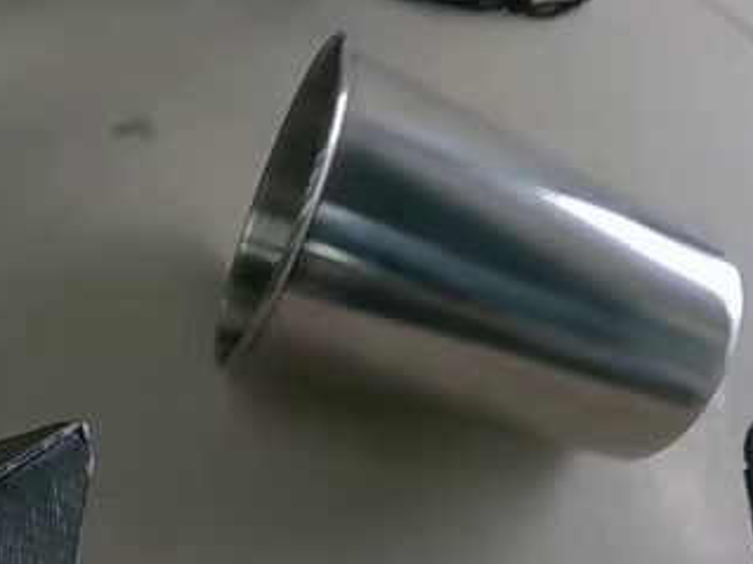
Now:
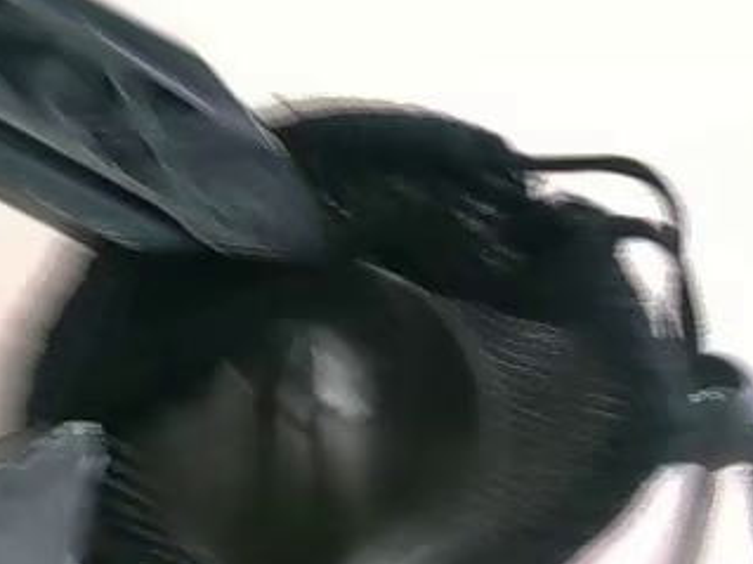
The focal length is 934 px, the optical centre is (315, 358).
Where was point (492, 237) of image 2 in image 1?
out of view
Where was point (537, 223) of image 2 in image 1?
out of view
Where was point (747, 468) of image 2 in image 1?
on the gripper
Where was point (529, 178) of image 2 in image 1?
out of view
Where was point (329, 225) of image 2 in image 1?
out of view
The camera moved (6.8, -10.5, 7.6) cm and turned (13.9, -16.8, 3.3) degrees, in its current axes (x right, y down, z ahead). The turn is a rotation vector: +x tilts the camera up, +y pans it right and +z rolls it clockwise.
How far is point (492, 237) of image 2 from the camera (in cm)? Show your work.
In image 1: out of view, so can't triangulate
Estimated depth ~ 11.8 cm
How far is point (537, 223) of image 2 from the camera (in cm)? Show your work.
In image 1: out of view, so can't triangulate
Estimated depth ~ 11.5 cm
